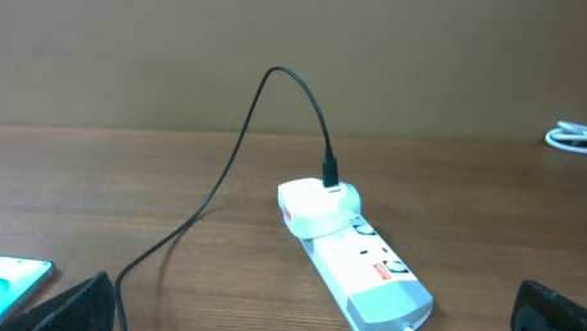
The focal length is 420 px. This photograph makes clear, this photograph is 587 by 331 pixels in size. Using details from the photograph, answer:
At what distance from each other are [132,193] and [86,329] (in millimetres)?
438

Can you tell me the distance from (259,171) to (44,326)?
1.537 ft

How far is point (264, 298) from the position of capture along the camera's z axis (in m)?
0.348

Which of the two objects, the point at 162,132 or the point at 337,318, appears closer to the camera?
the point at 337,318

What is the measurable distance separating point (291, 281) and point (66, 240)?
9.12 inches

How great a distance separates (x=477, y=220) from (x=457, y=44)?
26.2 centimetres

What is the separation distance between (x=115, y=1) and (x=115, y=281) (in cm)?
40.9

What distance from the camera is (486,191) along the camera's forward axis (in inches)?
19.25

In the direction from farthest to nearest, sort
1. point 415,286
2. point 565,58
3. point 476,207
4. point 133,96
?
point 133,96 → point 565,58 → point 476,207 → point 415,286

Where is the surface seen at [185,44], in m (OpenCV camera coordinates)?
(-0.157, -0.177, 0.605)

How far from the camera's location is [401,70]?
0.588 m

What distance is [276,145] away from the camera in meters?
0.614

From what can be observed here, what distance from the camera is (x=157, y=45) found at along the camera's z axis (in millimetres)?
611

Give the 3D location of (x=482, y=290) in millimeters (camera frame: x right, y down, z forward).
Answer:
(161, 106, 347)

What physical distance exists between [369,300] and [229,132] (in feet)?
1.337

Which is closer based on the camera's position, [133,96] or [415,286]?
[415,286]

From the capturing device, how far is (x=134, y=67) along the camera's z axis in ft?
2.070

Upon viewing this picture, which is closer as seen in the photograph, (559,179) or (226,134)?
(559,179)

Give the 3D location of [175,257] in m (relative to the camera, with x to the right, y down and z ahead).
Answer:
(-0.110, 0.086, 0.397)

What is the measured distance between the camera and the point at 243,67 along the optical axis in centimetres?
61.3

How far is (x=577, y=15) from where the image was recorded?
52.4 cm

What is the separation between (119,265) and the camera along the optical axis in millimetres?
390

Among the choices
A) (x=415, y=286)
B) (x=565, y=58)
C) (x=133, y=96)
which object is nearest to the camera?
(x=415, y=286)
